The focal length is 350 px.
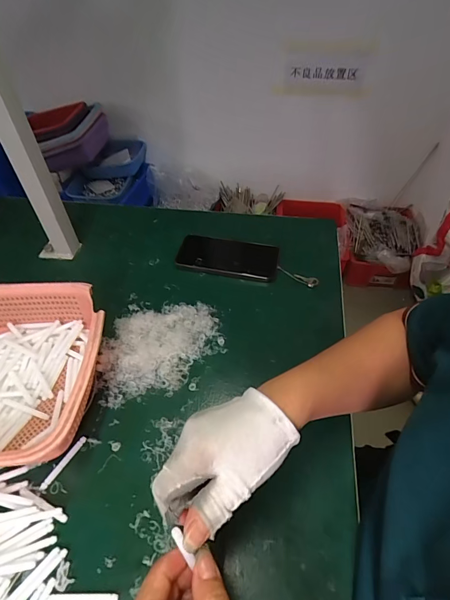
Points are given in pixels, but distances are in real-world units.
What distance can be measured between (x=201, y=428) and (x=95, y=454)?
0.559 feet

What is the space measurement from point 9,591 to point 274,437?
266mm

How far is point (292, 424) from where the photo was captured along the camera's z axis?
0.273m

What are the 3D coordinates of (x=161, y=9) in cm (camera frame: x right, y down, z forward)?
(-14.9, -68.7, 82.6)

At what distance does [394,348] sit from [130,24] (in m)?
1.128

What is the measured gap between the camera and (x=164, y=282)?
534mm

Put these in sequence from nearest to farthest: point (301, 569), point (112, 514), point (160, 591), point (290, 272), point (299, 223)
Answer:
point (160, 591) < point (301, 569) < point (112, 514) < point (290, 272) < point (299, 223)

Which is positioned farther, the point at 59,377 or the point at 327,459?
the point at 59,377

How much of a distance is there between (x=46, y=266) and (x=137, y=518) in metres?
0.411

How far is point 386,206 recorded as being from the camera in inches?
65.46

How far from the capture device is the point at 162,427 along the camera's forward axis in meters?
0.389

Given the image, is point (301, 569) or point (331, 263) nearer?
point (301, 569)

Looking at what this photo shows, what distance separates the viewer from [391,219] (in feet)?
5.100

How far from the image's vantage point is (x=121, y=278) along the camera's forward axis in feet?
1.808

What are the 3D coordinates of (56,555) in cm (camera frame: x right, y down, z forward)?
(-15.2, 23.1, 31.5)

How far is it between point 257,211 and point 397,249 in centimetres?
62.7

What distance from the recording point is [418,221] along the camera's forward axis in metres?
1.532

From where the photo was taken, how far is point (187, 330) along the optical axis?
463 millimetres

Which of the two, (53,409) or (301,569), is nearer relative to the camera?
(301,569)

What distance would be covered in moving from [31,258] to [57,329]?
0.184 meters

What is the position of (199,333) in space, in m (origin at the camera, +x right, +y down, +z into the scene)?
(-0.035, 0.045, 0.465)

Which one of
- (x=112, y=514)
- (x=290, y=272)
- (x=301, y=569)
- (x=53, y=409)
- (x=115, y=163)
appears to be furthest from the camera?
(x=115, y=163)

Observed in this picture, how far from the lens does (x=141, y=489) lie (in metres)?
0.352
